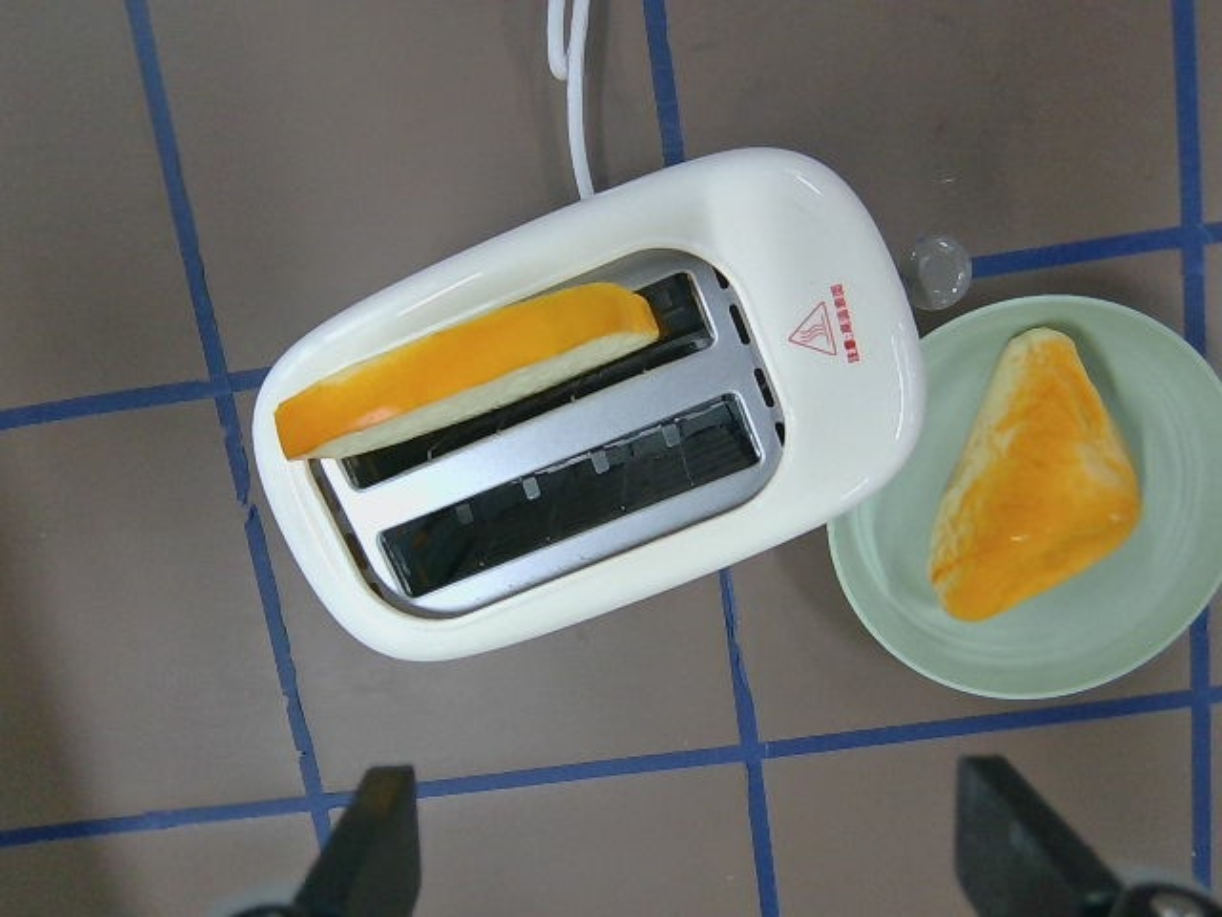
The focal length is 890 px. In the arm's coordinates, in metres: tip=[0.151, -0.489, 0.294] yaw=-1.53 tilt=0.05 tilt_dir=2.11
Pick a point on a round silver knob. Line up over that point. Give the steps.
Round silver knob: at (938, 270)
Spot straight below the gripper: (669, 575)
Error right in the image ≈ 0.092 m
Error up in the image ≈ 0.098 m
Image right, in the arm's axes = (cos(yaw), sin(yaw)) = (cos(-1.53), sin(-1.53)) = (0.041, -0.999)
Image up, in the arm's axes = (-sin(yaw), cos(yaw)) = (0.999, 0.041)
Move = error right × image right + error up × image up = 0.092 × (0.041, -0.999) + 0.098 × (0.999, 0.041) = (0.102, -0.088) m
New position = tip + move = (0.151, -0.489) + (0.102, -0.088) = (0.253, -0.577) m
Length of the move = √(0.102² + (-0.088)²) = 0.135 m
Lined up before moving (within 0.02 m)? 0.135 ≥ 0.02, so no
